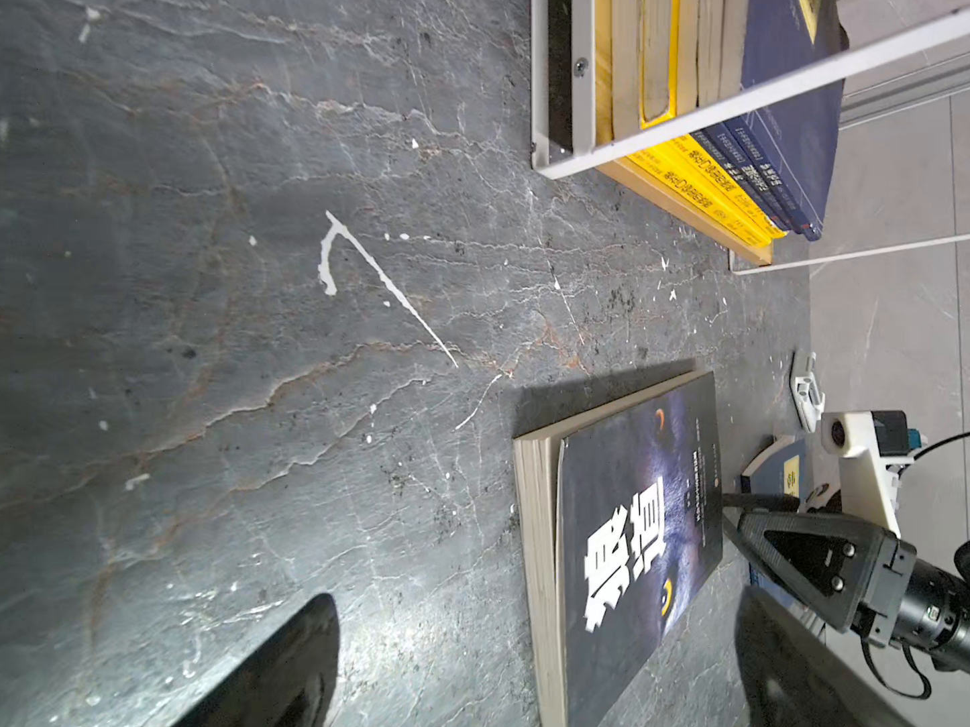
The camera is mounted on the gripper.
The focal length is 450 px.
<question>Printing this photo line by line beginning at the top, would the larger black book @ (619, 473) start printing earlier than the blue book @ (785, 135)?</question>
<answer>No.</answer>
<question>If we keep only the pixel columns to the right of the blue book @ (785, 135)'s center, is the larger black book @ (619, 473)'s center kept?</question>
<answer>No.</answer>
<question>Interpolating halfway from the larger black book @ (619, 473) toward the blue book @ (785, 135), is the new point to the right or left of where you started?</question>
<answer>Right.</answer>
